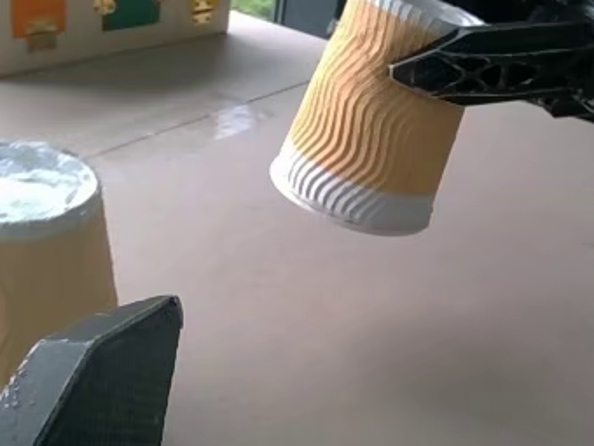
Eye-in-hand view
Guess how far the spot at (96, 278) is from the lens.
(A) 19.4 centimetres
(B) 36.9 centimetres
A
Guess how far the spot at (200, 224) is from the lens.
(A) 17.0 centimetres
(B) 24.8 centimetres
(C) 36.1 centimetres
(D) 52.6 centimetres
C
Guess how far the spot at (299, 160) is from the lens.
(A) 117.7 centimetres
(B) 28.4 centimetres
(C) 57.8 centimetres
B
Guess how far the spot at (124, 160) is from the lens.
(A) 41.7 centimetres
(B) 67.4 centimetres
A
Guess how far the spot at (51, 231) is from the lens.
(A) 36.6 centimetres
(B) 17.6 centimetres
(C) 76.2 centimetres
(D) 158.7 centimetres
B
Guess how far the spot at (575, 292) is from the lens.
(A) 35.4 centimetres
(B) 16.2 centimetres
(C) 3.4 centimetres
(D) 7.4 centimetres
A
